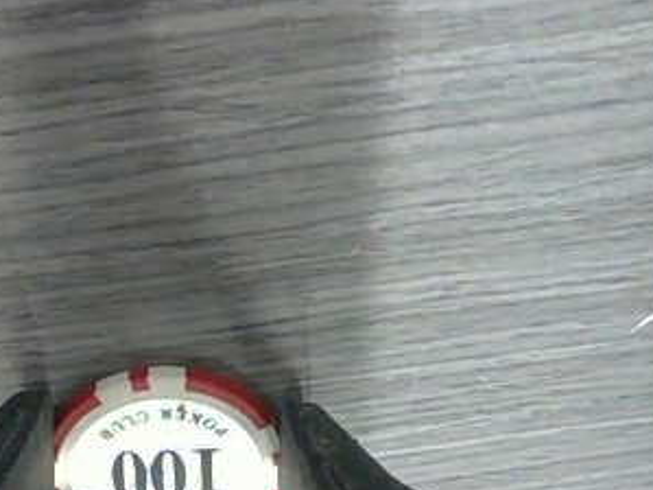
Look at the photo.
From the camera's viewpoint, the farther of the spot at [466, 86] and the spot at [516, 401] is the spot at [516, 401].
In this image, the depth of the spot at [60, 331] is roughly 139 mm.
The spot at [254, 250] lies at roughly 137 mm from the camera.
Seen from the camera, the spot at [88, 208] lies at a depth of 130 mm.
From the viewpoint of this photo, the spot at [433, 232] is 141 mm away.
